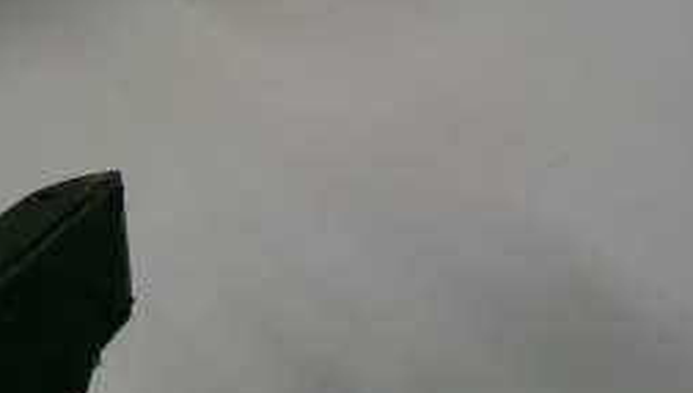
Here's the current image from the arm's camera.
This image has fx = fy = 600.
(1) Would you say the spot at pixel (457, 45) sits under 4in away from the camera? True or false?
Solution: False
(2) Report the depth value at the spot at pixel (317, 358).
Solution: 7.0in
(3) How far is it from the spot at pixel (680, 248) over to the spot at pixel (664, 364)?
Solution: 1.6in
